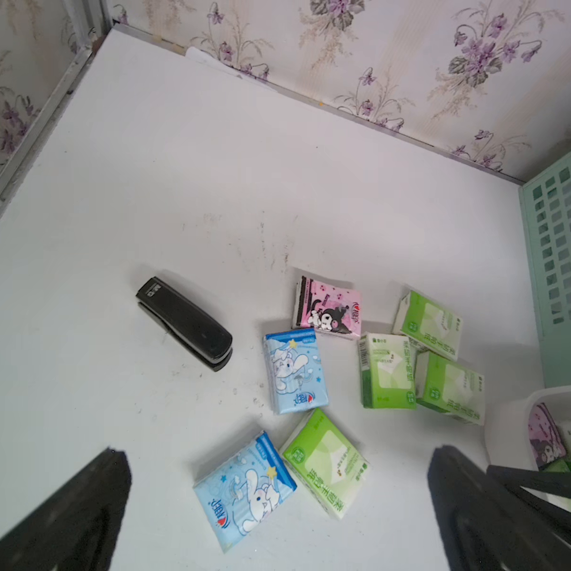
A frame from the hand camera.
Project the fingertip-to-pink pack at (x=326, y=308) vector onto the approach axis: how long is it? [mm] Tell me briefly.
237 millimeters forward.

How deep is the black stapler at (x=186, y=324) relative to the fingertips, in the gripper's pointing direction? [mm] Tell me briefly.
183 millimeters.

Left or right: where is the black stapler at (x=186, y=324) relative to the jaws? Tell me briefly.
Left!

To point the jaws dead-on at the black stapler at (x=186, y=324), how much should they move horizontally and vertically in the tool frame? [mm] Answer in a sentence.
Shift 87 millimeters left and 78 millimeters down.

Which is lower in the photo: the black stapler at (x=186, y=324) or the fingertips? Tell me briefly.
In the photo, the fingertips appear lower than the black stapler at (x=186, y=324).

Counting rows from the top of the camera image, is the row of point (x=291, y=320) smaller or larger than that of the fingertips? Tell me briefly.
The row number is smaller for point (x=291, y=320).

